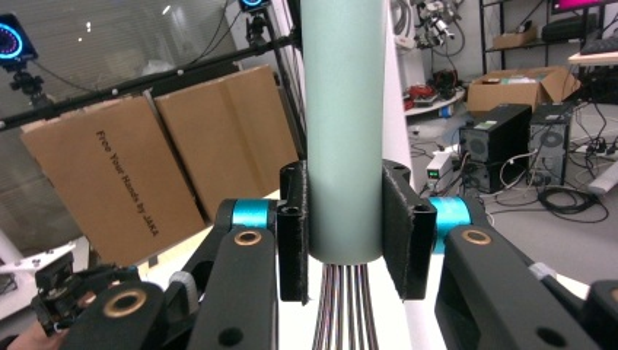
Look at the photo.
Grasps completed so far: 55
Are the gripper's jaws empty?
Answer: No, they are holding something between them.
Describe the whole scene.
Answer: A black gripper holds a pale green cylinder with thin metal prongs at its lower end, above a white surface. Cardboard boxes stand behind it on the left, and on the right there are computer cases, tangled cables and shelving on a grey floor. Devices with glowing blue rings are mounted near the top left.
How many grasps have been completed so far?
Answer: 55 grasps
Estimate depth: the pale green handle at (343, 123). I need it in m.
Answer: That's 0.08 metres.
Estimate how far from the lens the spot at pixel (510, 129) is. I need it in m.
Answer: Close to 1.59 metres.
